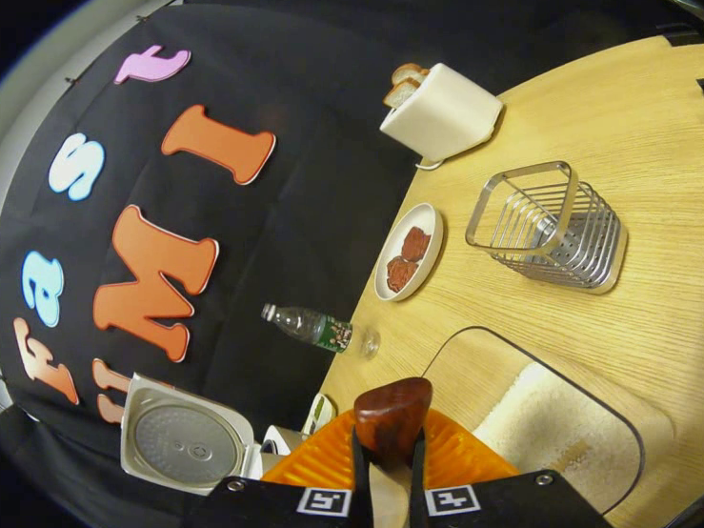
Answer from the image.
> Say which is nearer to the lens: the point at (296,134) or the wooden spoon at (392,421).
The wooden spoon at (392,421) is closest.
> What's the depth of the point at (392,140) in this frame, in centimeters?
Around 72.9 centimeters.
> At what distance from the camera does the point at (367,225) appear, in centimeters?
74.0 centimeters.
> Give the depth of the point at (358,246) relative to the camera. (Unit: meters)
Depth: 0.741 meters.
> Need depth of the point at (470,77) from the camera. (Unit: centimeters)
I'd say 64.7 centimeters.
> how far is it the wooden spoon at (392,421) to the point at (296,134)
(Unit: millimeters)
Looks like 739 millimeters.
